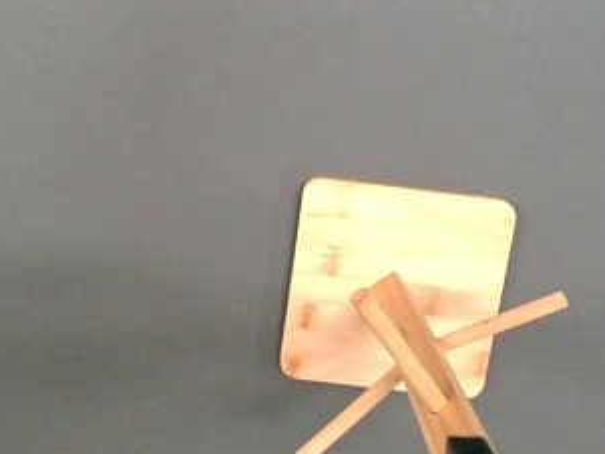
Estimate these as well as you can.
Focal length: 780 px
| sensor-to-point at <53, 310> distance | 0.60 m |
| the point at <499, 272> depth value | 0.60 m |
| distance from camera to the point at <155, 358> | 0.61 m |
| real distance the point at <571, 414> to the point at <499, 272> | 0.14 m |
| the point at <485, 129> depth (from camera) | 0.58 m |
